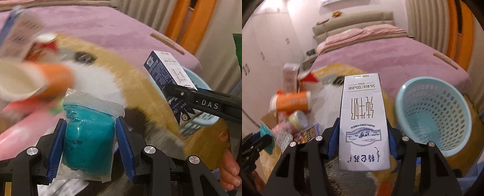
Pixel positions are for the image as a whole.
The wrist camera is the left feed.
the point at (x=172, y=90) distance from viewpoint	8.6 inches
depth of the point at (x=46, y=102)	6.8 inches
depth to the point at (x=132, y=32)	46.2 inches
